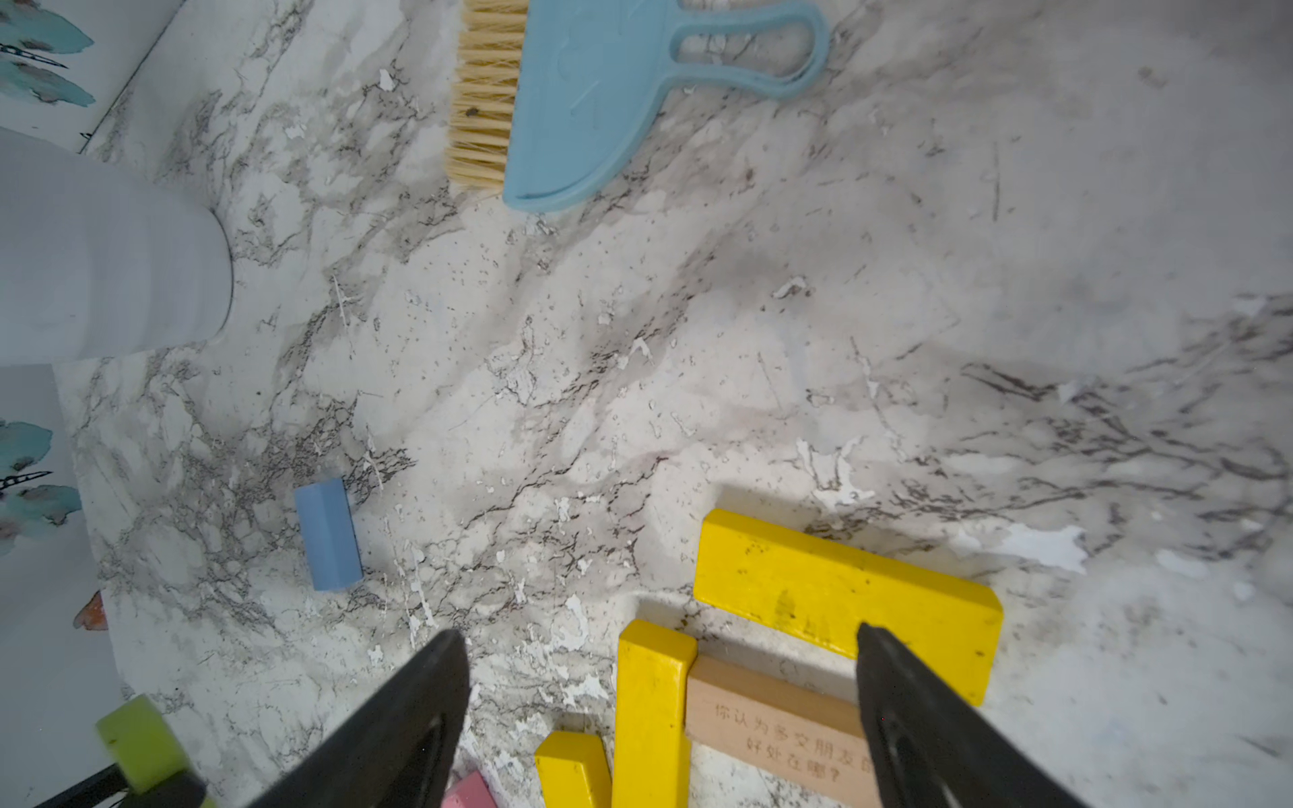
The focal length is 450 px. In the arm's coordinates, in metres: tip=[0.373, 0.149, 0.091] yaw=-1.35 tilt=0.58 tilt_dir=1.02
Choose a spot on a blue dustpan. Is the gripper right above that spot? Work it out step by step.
Blue dustpan: pixel (603, 69)
Going straight down, the gripper lands at: (739, 542)
Error right in the image ≈ -0.058 m
Error up in the image ≈ 0.165 m
Image right, in the arm's axes = (cos(yaw), sin(yaw)) = (cos(-1.35), sin(-1.35)) = (0.219, -0.976)
Image up, in the arm's axes = (-sin(yaw), cos(yaw)) = (0.976, 0.219)
Move = error right × image right + error up × image up = -0.058 × (0.219, -0.976) + 0.165 × (0.976, 0.219) = (0.148, 0.093) m
New position = tip + move = (0.373, 0.149) + (0.148, 0.093) = (0.521, 0.242) m
Length of the move = √(0.148² + 0.093²) = 0.175 m
Lined up (within 0.02 m)? 0.175 ≥ 0.02, so no
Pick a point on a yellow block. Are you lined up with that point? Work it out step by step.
Yellow block: pixel (801, 584)
Going straight down, the gripper lands at: (739, 542)
Error right in the image ≈ 0.021 m
Error up in the image ≈ -0.010 m
Image right, in the arm's axes = (cos(yaw), sin(yaw)) = (cos(-1.35), sin(-1.35)) = (0.219, -0.976)
Image up, in the arm's axes = (-sin(yaw), cos(yaw)) = (0.976, 0.219)
Move = error right × image right + error up × image up = 0.021 × (0.219, -0.976) + (-0.010) × (0.976, 0.219) = (-0.005, -0.023) m
New position = tip + move = (0.373, 0.149) + (-0.005, -0.023) = (0.368, 0.126) m
Length of the move = √((-0.005)² + (-0.023)²) = 0.024 m
Lined up (within 0.02 m)? 0.024 ≥ 0.02, so no
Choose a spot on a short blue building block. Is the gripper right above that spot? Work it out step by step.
Short blue building block: pixel (320, 500)
Going straight down, the gripper lands at: (739, 542)
Error right in the image ≈ -0.250 m
Error up in the image ≈ -0.018 m (measured in the arm's xy plane; from this camera angle, the point appears above the landing spot)
Image right, in the arm's axes = (cos(yaw), sin(yaw)) = (cos(-1.35), sin(-1.35)) = (0.219, -0.976)
Image up, in the arm's axes = (-sin(yaw), cos(yaw)) = (0.976, 0.219)
Move = error right × image right + error up × image up = -0.250 × (0.219, -0.976) + (-0.018) × (0.976, 0.219) = (-0.072, 0.240) m
New position = tip + move = (0.373, 0.149) + (-0.072, 0.240) = (0.301, 0.389) m
Length of the move = √((-0.072)² + 0.240²) = 0.251 m
Lined up (within 0.02 m)? 0.251 ≥ 0.02, so no
